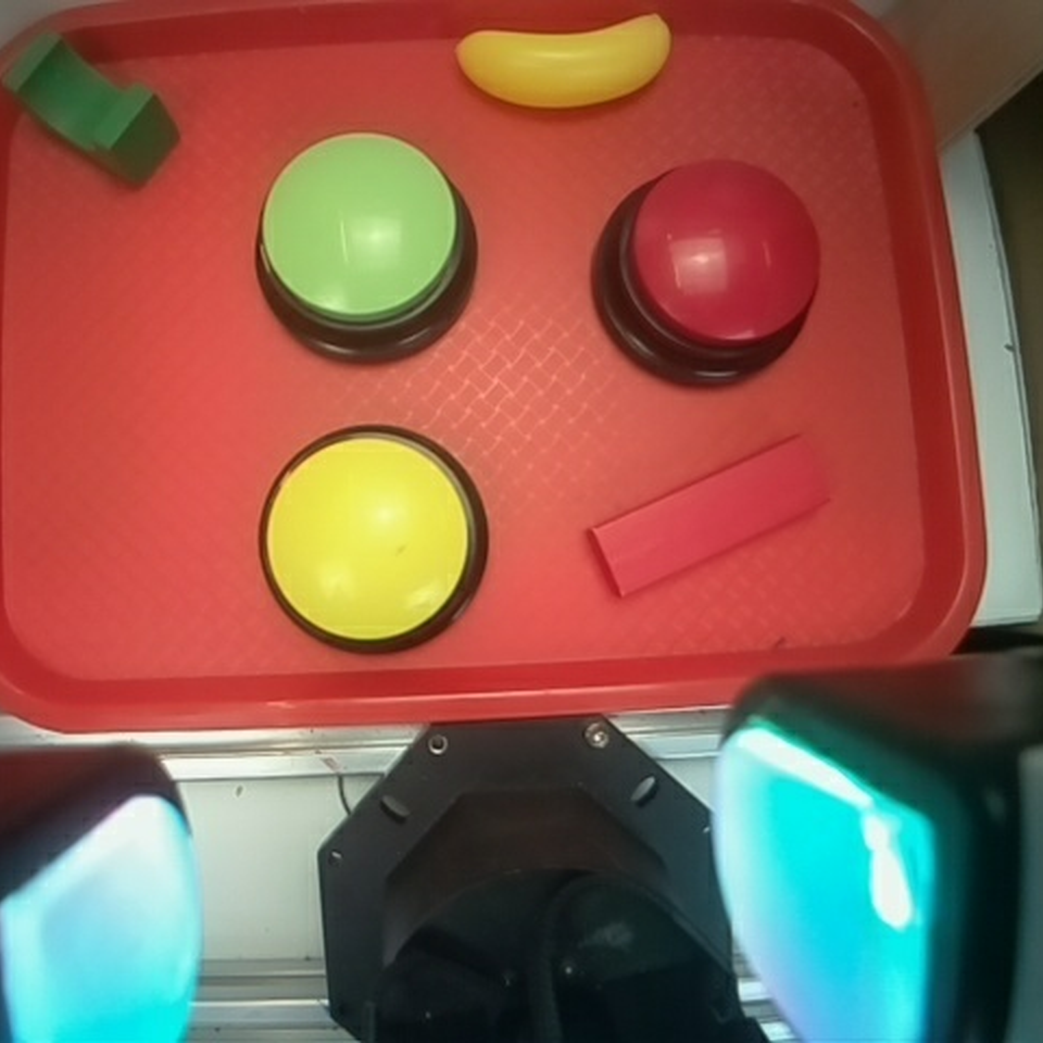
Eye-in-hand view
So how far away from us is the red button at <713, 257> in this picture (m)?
0.249m.
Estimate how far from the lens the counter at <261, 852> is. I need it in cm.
27.6cm.
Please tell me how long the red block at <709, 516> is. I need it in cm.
9.5cm.
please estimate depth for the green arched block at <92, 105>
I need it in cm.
26.7cm.
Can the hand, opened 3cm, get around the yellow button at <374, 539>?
No.
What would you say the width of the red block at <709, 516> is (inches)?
1.2in.
